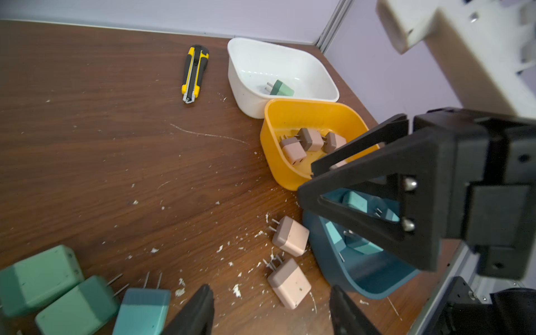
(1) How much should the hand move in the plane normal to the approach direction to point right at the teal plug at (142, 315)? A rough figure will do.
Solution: It's 12 cm left and 10 cm down in the gripper's frame.
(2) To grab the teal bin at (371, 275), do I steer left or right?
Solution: Should be right.
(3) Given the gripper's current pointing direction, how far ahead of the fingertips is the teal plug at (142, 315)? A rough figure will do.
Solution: Approximately 5 cm.
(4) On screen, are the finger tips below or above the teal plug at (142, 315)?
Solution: The finger tips appear above the teal plug at (142, 315) in the camera image.
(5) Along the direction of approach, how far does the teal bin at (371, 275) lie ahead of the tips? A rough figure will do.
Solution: About 15 cm, forward only.
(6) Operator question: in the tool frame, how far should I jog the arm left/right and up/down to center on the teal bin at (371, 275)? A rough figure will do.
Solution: To line the gripper up with the teal bin at (371, 275) in its own frame, it should move 17 cm right and 18 cm down.
